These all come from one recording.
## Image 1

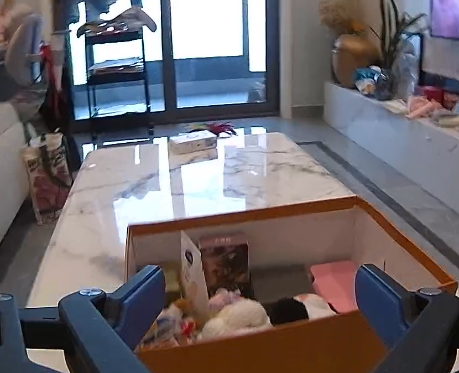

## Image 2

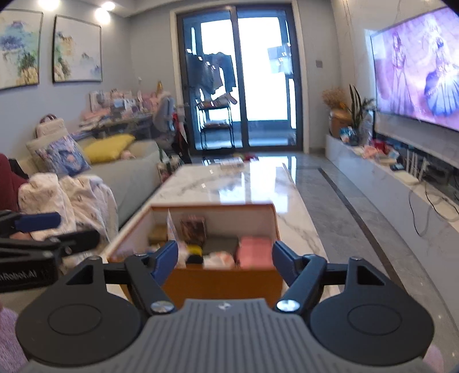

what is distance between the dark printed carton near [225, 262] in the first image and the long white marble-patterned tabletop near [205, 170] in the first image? 49.2 centimetres.
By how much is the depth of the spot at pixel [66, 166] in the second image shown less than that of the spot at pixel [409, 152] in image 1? 66.1 centimetres.
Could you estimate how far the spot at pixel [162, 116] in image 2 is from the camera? 203.7 centimetres.
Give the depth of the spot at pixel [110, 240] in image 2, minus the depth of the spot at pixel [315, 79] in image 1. -200.7 centimetres.
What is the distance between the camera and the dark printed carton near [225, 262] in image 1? 48.2 centimetres.
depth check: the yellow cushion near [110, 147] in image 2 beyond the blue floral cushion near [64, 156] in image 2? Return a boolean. True
